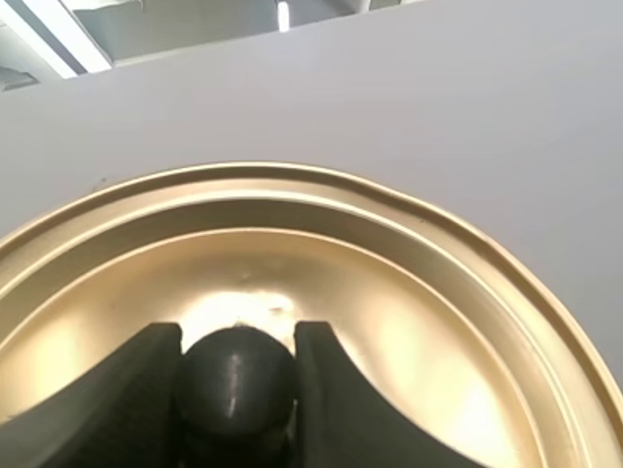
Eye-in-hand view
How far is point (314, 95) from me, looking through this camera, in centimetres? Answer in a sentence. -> Point (314, 95) lies at roughly 40.6 cm from the camera.
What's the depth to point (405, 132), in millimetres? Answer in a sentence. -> From the viewpoint of this photo, point (405, 132) is 386 mm away.
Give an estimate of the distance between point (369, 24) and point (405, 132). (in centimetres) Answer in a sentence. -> Between point (369, 24) and point (405, 132), the distance is 10.2 cm.
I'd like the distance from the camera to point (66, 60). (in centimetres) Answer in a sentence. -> In this image, the depth of point (66, 60) is roughly 270.3 cm.
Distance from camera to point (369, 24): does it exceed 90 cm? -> Nope.
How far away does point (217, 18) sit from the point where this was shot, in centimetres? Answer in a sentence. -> The depth of point (217, 18) is 306.9 cm.
